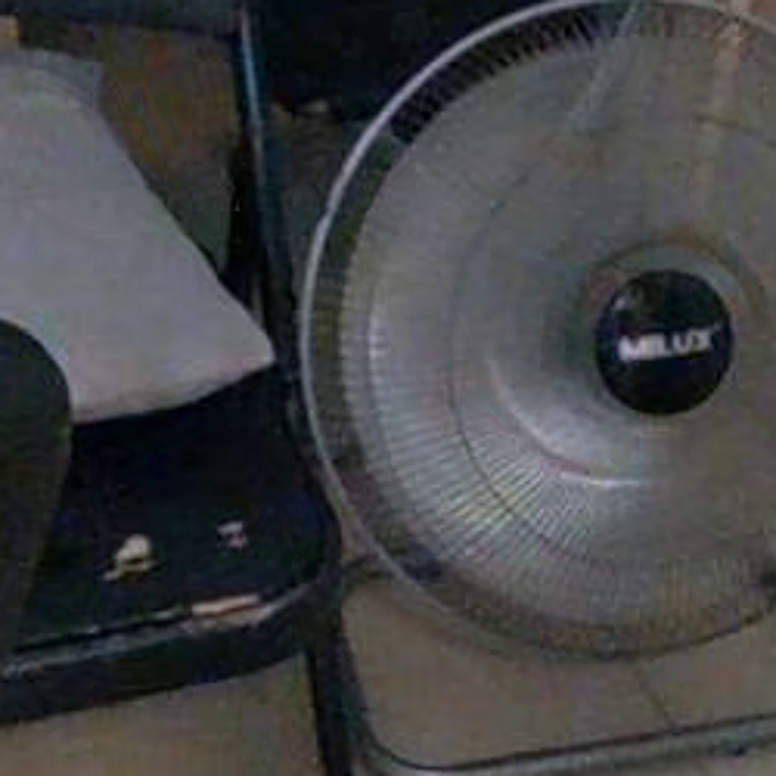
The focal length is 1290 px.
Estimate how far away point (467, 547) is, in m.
0.815
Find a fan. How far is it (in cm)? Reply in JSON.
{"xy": [622, 262], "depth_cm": 80.2}
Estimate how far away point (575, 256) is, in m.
0.799
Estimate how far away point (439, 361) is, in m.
0.799
